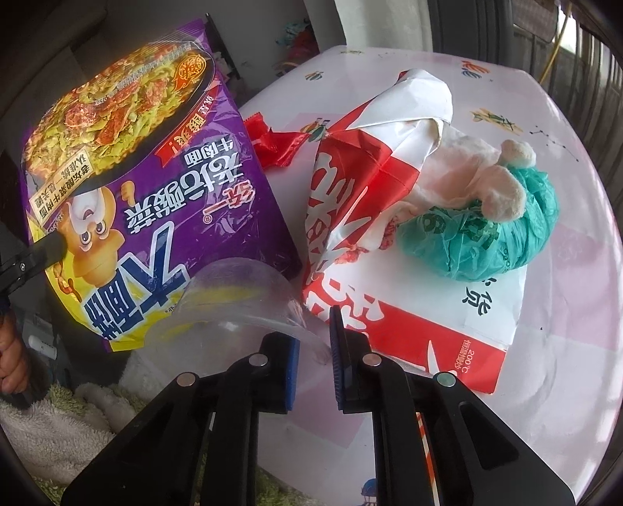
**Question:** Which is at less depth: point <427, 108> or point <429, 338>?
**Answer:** point <427, 108>

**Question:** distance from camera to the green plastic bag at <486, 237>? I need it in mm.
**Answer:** 85

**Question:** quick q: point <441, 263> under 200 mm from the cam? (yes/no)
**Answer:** yes

